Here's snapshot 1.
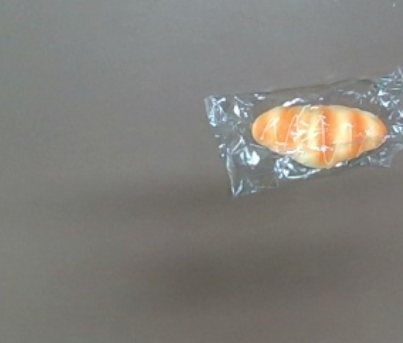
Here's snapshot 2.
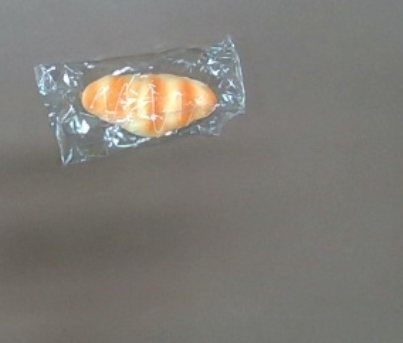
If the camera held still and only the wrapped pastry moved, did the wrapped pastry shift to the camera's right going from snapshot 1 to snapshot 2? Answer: no
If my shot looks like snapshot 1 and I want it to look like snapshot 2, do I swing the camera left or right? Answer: right
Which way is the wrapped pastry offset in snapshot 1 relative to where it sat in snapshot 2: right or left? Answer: right
